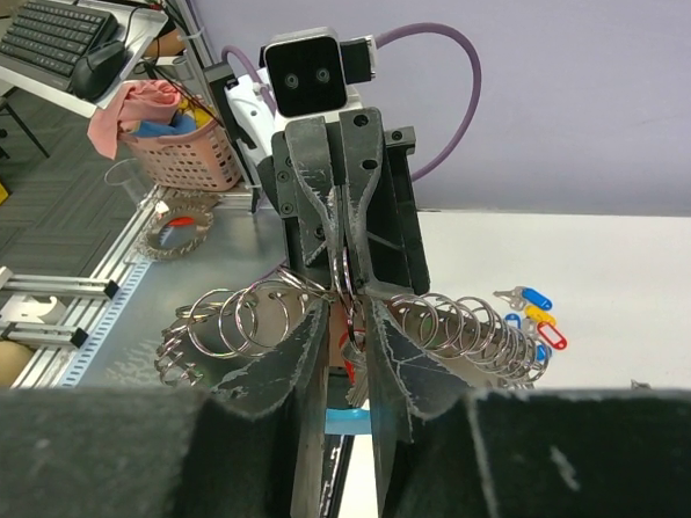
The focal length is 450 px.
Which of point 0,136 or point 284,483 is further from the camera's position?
point 0,136

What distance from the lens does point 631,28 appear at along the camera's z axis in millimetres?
596

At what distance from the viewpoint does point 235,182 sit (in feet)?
3.300

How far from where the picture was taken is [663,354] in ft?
1.962

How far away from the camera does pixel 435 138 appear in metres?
0.798

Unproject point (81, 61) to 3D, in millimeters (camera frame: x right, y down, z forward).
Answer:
(-387, -290, 663)

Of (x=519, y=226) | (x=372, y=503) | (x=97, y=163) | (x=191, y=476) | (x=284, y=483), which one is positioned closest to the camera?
(x=191, y=476)

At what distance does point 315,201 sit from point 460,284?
22.88 inches

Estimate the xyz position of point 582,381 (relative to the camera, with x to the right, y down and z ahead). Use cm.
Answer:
(31.7, 16.4, 59.6)

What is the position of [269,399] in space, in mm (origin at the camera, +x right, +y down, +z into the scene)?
(-12, 22, 73)

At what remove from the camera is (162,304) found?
0.828 m

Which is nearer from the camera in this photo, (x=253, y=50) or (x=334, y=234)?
(x=334, y=234)

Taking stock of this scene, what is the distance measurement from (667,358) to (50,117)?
391.7 centimetres

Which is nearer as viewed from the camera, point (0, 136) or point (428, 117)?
point (428, 117)

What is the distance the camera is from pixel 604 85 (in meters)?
0.661

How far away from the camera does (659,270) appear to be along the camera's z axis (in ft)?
2.232

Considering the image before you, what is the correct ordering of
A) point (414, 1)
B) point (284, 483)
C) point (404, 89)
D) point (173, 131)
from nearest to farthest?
point (284, 483)
point (414, 1)
point (404, 89)
point (173, 131)

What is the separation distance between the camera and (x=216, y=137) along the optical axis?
2.996 feet

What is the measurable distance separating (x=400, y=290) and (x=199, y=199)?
2.858 ft

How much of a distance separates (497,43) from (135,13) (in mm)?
551

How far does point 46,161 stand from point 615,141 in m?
3.220

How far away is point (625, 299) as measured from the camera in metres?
0.660

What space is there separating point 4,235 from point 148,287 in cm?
216.7
